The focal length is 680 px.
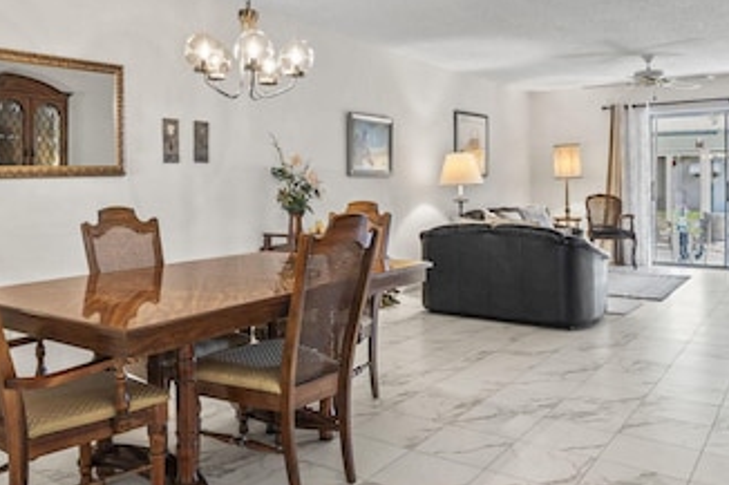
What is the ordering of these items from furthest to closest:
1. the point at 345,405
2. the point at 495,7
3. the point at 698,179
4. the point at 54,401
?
the point at 698,179 → the point at 495,7 → the point at 345,405 → the point at 54,401

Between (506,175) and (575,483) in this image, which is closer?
(575,483)

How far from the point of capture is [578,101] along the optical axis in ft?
31.8

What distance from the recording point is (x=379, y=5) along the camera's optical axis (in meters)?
4.99

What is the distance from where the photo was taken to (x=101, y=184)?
13.3 feet

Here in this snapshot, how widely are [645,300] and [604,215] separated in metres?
2.56

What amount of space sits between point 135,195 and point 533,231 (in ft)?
9.53

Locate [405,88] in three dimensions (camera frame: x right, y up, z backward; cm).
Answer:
(44, 165, -706)

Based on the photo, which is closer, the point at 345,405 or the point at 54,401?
the point at 54,401

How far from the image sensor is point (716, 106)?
8.75 metres

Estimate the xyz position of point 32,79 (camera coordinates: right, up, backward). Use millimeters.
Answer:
(-1833, 907, -3642)

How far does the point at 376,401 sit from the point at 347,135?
3.06 metres

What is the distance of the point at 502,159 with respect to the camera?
9354 mm

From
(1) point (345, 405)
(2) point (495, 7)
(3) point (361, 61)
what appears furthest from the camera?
(3) point (361, 61)

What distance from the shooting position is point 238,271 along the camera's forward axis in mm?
3243

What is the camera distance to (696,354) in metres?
4.59

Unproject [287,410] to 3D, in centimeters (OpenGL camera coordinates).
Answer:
(-27, -58, -245)

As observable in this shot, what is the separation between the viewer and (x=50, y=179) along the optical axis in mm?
3783

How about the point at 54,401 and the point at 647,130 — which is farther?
the point at 647,130

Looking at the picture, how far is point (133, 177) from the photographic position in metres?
4.21

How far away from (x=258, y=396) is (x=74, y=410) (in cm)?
62

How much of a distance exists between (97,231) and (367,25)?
3.25 metres

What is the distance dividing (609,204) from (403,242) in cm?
319
